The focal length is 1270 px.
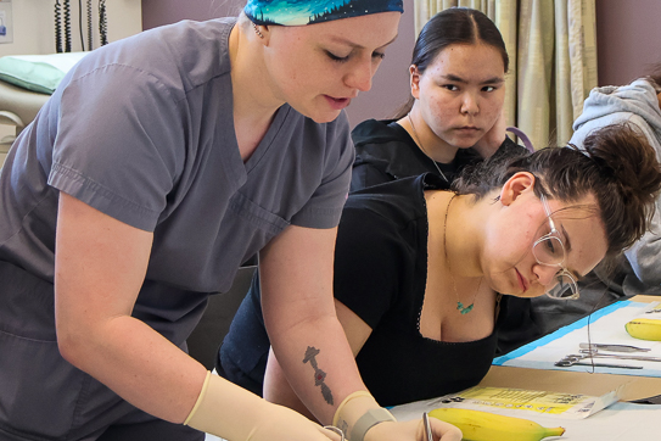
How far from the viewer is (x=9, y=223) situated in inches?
56.9

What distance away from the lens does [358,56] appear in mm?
1346

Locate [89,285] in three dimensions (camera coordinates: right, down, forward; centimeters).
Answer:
(-24, 7, 128)

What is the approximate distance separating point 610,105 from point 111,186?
1556 mm

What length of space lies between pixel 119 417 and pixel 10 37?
367cm

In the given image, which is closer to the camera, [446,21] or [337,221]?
[337,221]

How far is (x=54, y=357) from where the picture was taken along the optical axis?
1.46 metres

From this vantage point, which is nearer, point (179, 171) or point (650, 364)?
point (179, 171)

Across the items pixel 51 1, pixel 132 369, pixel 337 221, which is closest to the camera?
pixel 132 369

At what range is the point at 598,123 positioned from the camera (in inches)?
101

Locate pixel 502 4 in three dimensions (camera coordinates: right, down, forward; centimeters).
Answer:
(66, -83, 488)

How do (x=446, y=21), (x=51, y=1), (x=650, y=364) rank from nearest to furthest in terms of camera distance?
(x=650, y=364) < (x=446, y=21) < (x=51, y=1)

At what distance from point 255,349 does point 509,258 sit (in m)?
0.40

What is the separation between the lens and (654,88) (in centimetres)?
270

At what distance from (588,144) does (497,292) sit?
270 mm

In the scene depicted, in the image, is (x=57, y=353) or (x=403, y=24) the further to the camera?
(x=403, y=24)

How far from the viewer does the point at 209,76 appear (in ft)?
4.58

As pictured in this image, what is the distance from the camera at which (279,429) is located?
51.7 inches

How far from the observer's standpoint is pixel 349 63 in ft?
4.41

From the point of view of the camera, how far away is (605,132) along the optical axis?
1.87m

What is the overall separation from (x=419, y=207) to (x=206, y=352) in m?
0.49

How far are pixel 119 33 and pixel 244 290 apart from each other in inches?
143

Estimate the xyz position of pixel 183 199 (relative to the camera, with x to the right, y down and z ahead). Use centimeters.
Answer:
(-17, -2, 143)
